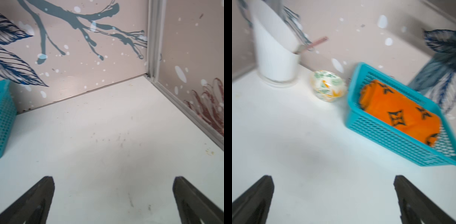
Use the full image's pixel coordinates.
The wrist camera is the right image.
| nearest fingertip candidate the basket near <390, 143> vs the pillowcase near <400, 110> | The basket |
